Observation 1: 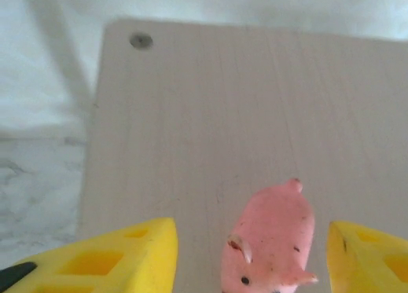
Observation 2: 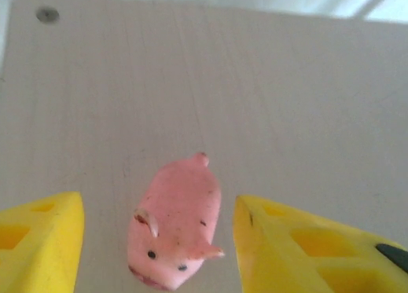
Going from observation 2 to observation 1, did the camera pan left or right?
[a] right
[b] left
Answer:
b
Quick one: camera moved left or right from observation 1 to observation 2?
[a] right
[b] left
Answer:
a
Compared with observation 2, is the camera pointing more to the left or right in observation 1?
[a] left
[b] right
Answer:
a
